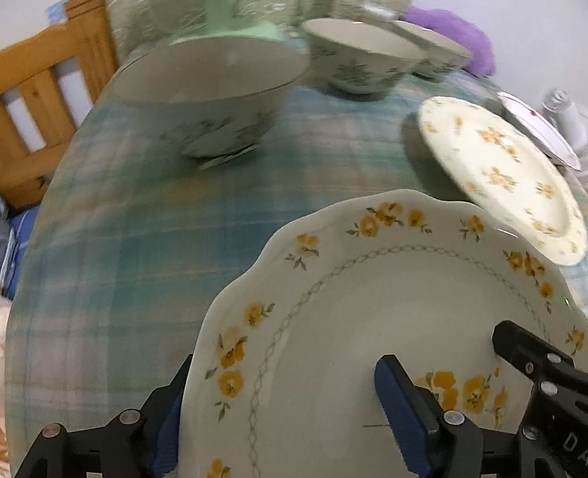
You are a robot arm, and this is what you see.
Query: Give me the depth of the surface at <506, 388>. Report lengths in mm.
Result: Measured from the camera, the surface at <506, 388> is 104 mm away.
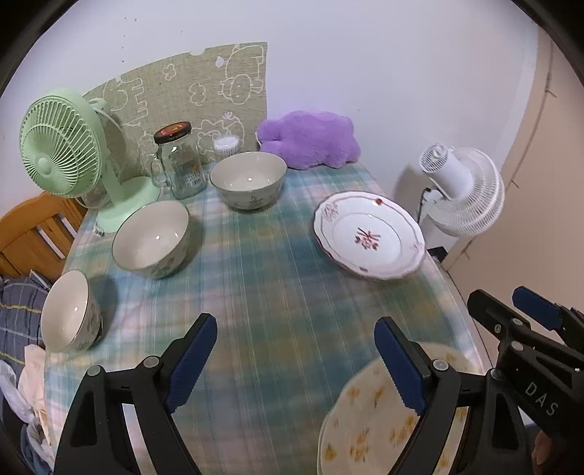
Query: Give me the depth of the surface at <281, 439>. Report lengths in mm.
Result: Measured from the camera, the surface at <281, 439> is 176 mm away.
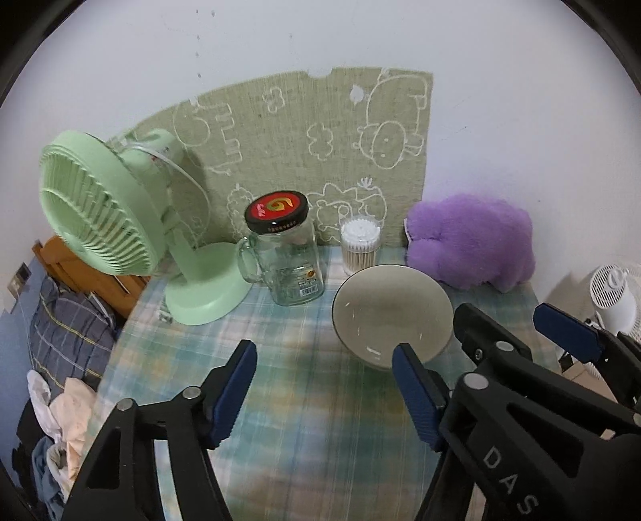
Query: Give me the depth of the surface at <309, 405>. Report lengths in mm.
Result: Measured from the camera, the surface at <309, 405> is 246 mm away.
